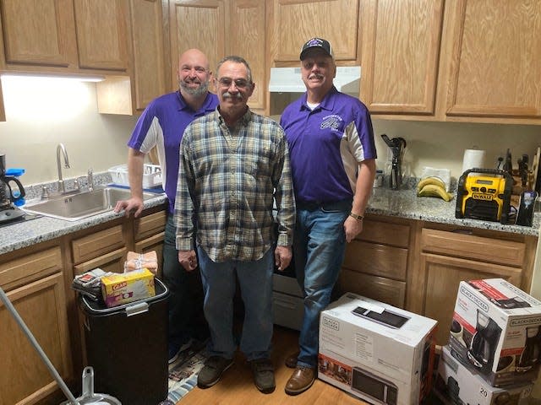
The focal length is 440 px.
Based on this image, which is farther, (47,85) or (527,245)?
(47,85)

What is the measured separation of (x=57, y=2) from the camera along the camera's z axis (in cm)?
206

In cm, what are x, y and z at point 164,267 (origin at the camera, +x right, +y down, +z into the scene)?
(-57, 35, 237)

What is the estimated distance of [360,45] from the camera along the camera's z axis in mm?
2439

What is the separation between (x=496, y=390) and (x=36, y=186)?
2424 millimetres

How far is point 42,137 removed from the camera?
2439 millimetres

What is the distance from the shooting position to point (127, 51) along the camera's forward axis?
244 cm

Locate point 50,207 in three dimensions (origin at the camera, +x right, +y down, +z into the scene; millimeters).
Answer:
(-1192, 25, 2389)

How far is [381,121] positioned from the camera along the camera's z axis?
2.80 meters

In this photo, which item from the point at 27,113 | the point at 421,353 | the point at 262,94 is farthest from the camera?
the point at 262,94

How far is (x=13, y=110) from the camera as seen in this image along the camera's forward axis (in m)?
2.28

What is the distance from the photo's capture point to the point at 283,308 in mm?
2602

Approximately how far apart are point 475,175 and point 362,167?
2.70 feet

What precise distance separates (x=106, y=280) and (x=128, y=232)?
431 millimetres

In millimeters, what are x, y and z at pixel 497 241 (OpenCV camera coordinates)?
(1060, 183, 2061)

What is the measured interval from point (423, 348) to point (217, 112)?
136cm

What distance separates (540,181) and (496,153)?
0.29m

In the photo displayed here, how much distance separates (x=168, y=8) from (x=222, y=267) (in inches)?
65.1

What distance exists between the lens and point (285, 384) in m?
2.20

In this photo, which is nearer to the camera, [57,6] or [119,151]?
[57,6]

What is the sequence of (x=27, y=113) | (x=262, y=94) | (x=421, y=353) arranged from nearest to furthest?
(x=421, y=353) < (x=27, y=113) < (x=262, y=94)

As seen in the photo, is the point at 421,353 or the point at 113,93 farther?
the point at 113,93

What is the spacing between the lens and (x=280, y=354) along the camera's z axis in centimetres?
243
